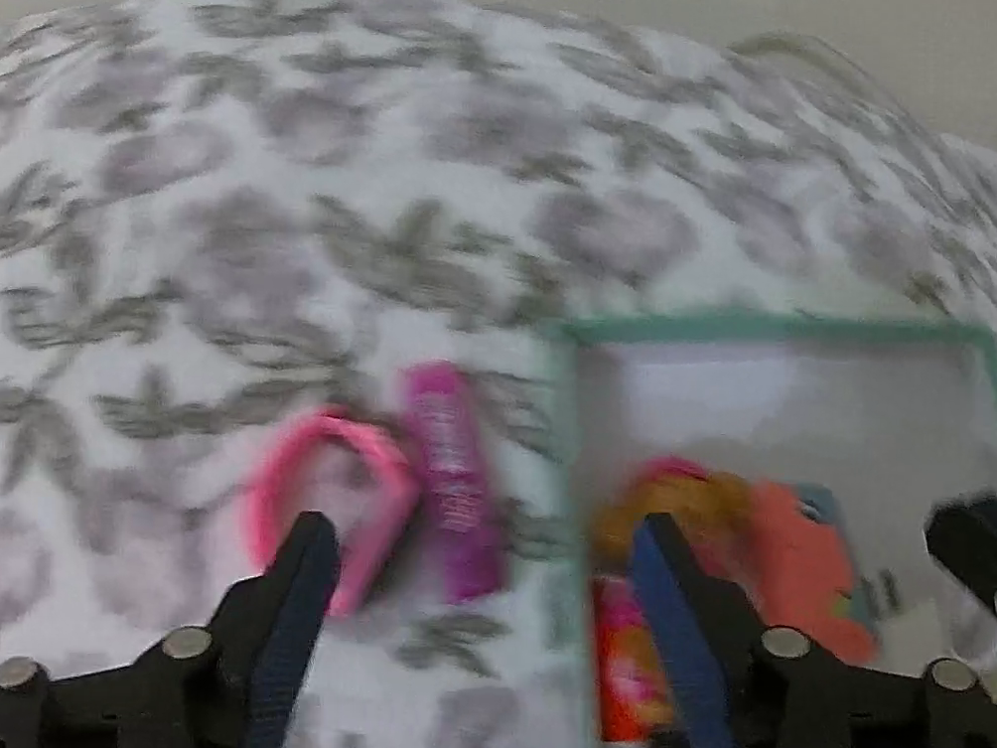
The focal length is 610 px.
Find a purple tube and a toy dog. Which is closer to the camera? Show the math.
Purple tube: at (453, 481), depth: about 19.2 cm
Toy dog: at (667, 492), depth: about 17.1 cm
Depths: 17.1 < 19.2
Closer to the camera: toy dog
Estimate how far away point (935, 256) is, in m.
0.273
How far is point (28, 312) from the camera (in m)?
0.209
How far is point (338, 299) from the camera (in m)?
0.224
